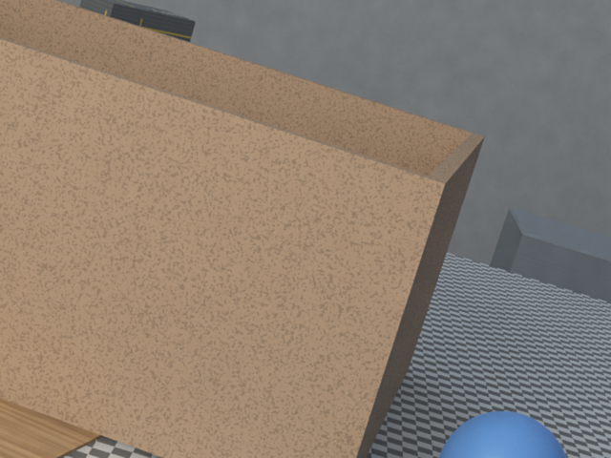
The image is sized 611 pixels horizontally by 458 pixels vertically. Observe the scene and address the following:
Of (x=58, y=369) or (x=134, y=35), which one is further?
(x=134, y=35)

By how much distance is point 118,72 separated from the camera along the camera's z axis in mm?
937

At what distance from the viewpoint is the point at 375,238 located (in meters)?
0.62

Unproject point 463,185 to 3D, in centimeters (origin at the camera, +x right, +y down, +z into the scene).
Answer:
(9.6, -2.6, 82.3)

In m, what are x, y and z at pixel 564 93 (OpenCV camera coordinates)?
(0.913, -0.476, 4.761)

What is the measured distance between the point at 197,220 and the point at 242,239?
0.078 feet

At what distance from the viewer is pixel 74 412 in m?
0.66

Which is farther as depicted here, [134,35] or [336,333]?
[134,35]

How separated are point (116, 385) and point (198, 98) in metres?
0.32

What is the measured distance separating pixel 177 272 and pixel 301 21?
3.85m

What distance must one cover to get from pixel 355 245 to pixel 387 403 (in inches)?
7.07

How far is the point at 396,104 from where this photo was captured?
4597 millimetres

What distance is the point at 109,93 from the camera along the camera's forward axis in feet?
2.09

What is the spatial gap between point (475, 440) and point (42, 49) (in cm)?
45.4

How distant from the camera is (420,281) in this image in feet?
2.25

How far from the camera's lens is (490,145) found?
15.536ft

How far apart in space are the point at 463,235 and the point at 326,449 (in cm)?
419.9

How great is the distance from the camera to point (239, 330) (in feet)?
2.10

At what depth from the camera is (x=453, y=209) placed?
2.628 ft

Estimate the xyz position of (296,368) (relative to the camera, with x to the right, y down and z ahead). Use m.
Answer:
(-0.004, 0.066, 0.638)
